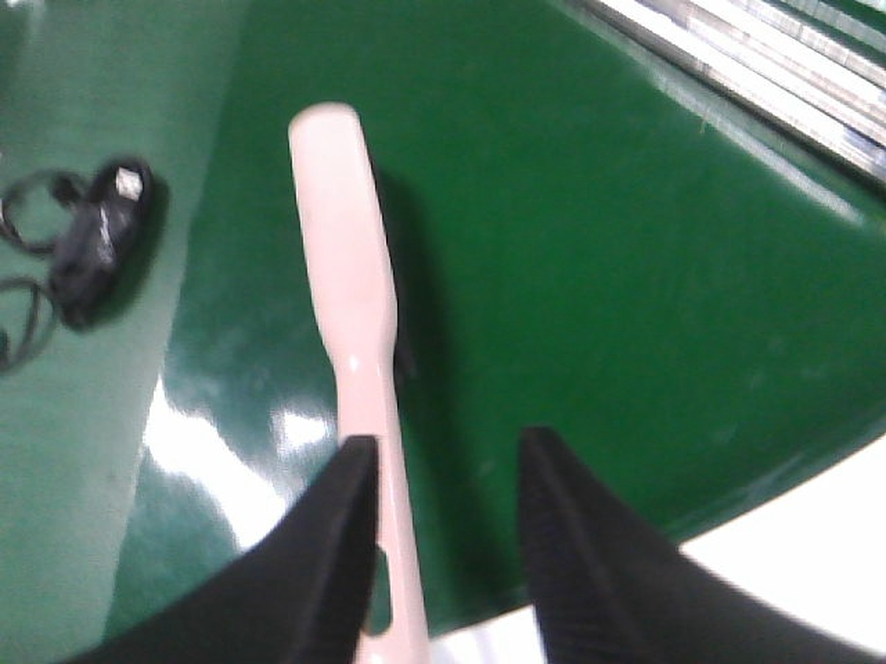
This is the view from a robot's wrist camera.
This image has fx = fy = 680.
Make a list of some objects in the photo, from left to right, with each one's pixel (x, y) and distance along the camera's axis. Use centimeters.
black cable connector: [111, 212]; 37.4 cm
pink plastic spatula: [353, 296]; 29.0 cm

